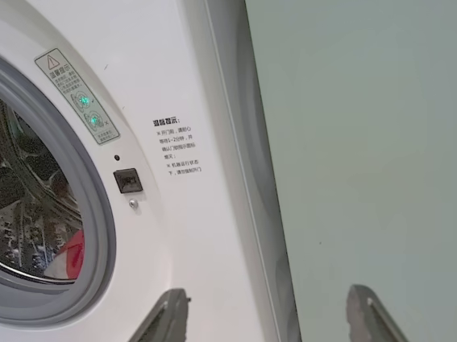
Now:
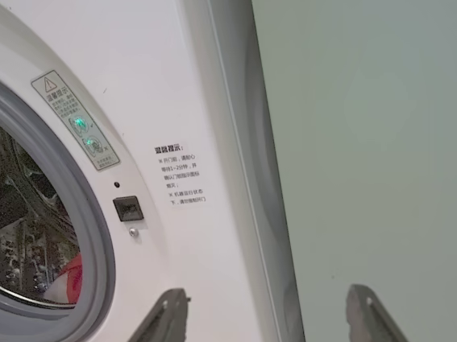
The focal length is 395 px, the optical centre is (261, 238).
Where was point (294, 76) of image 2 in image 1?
[282, 51]
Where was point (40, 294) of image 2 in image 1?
[40, 272]
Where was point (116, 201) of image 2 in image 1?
[116, 174]
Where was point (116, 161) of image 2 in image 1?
[116, 135]
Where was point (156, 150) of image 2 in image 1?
[155, 122]
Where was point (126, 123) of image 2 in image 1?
[126, 97]
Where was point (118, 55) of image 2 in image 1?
[118, 32]
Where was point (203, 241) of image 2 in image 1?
[199, 209]
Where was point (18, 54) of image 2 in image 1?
[22, 33]
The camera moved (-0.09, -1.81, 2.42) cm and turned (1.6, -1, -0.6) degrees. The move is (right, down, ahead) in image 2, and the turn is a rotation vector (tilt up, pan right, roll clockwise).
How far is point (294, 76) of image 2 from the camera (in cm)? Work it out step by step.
Same point in image 1: (282, 51)
Lens distortion: small
Corrected for the turn = (282, 51) rotated by (-1.6, 1, 0.6) degrees = (290, 64)
Parallax in y = 64 - 76 = -12 px
Pixels from centre = 64 - 238 = -174 px
Depth = (focal length * move down - pixels from centre * move ahead) / parallax = (395 * (-1.81) - (-174) * 2.42) / (-12) = (-714.95 - (-421.08)) / (-12) = -293.87 / (-12) = 24.5 cm
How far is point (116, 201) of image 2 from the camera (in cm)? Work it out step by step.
Same point in image 1: (116, 174)
Lens distortion: small
Corrected for the turn = (116, 174) rotated by (-1.6, 1, 0.6) degrees = (125, 184)
Parallax in y = 184 - 201 = -17 px
Pixels from centre = 184 - 238 = -54 px
Depth = (focal length * move down - pixels from centre * move ahead) / parallax = (395 * (-1.81) - (-54) * 2.42) / (-17) = (-714.95 - (-130.68)) / (-17) = -584.27 / (-17) = 34.4 cm
